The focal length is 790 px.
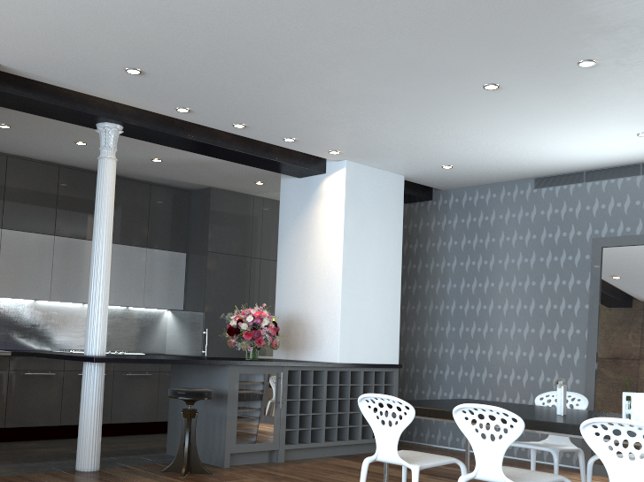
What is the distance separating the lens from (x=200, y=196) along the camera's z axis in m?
9.77

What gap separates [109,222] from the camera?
653 cm

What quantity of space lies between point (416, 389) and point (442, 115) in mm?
4001

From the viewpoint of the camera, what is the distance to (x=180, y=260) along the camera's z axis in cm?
974

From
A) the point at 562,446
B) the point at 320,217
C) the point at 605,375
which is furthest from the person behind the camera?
the point at 320,217

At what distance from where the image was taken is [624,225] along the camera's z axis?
25.7ft

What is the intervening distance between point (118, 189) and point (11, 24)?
14.6 feet

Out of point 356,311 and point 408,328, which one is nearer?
point 356,311

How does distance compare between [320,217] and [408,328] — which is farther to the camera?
[408,328]

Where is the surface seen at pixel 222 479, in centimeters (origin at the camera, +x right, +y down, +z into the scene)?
(-79, 191, 616)

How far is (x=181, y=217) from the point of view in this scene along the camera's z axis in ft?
32.1

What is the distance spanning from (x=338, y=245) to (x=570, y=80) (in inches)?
122

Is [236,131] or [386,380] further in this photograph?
[386,380]

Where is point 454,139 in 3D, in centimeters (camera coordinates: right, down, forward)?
(119, -91, 715)

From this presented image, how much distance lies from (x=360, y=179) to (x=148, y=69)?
314 centimetres

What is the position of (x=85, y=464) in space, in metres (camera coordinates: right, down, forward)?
(-1.92, 1.82, 6.22)

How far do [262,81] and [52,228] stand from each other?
3.91 m

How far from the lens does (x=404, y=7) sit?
14.6ft

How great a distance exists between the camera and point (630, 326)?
24.8 ft

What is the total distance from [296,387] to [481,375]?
2.37m

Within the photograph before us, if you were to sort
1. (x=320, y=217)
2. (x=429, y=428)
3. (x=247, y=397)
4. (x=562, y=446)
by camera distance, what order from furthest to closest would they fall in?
(x=429, y=428) → (x=320, y=217) → (x=247, y=397) → (x=562, y=446)

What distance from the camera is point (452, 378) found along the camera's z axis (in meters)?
8.99

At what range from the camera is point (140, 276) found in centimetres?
931
